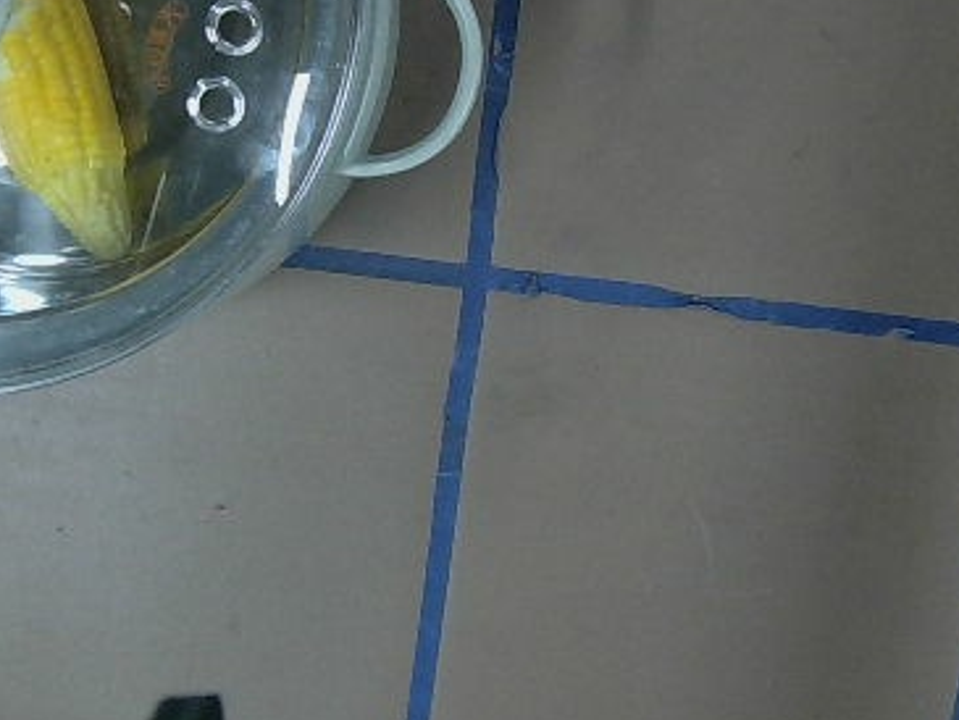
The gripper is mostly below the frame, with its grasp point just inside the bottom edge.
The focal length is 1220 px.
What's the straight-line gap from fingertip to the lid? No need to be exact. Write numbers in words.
Thirty-one centimetres.
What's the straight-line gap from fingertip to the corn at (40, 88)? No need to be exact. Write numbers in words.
Thirty centimetres.
